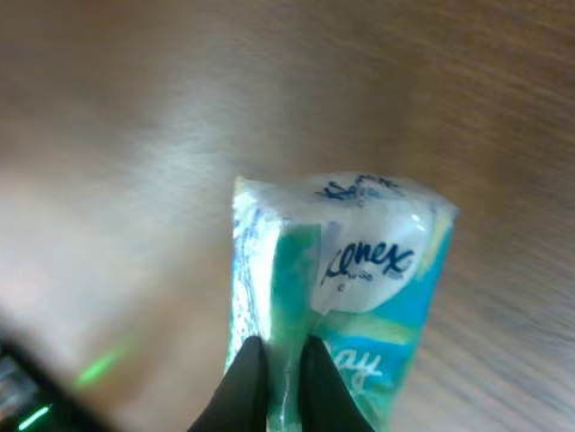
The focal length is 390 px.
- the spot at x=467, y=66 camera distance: 0.11 metres
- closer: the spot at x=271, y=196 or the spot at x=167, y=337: The spot at x=271, y=196
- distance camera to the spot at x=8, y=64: 0.23 metres
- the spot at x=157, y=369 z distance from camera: 0.29 metres
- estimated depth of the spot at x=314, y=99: 0.14 metres
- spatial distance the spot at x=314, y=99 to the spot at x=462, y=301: 0.09 metres
